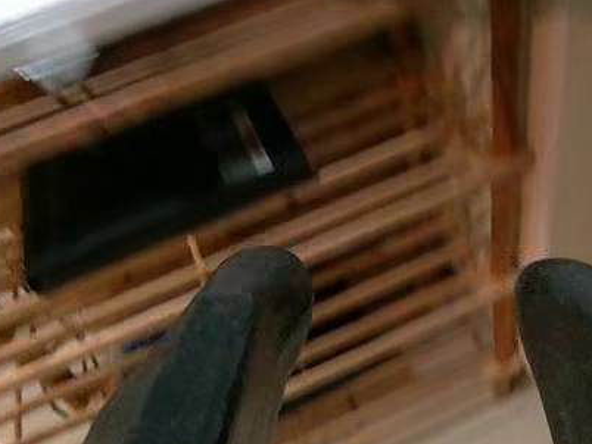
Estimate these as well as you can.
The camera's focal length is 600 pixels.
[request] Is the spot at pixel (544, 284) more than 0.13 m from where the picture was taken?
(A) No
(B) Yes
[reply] A
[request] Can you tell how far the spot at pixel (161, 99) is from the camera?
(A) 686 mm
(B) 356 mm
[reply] B
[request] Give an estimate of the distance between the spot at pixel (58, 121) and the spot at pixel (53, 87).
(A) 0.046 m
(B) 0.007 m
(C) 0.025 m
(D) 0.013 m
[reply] A
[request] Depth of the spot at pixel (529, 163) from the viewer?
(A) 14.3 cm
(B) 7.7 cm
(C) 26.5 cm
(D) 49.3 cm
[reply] D
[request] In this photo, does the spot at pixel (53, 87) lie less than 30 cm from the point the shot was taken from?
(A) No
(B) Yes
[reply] A
